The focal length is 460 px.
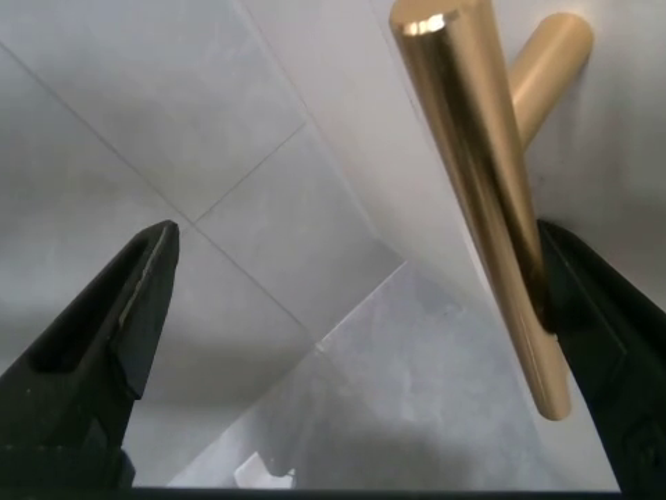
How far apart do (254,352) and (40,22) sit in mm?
579

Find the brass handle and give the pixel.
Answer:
[486, 221]

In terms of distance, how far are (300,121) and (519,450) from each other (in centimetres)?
55.4

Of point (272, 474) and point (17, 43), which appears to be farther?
point (272, 474)

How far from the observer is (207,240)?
64.9 cm

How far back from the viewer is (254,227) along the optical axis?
0.673 m

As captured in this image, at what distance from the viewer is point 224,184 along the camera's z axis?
608 millimetres

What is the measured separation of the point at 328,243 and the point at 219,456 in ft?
1.552

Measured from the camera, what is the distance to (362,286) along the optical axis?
2.837ft

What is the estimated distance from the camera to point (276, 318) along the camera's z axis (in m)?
0.802

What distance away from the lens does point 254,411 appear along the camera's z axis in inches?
35.14

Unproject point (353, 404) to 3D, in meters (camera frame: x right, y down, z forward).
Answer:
(0.036, 0.275, 0.812)

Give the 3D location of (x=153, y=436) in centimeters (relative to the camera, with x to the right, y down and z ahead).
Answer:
(-32.0, 33.3, 80.1)

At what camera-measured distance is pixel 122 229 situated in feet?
1.894

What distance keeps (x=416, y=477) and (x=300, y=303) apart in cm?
33.4

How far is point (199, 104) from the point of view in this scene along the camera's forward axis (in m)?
0.535

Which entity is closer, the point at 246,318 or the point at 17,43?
the point at 17,43
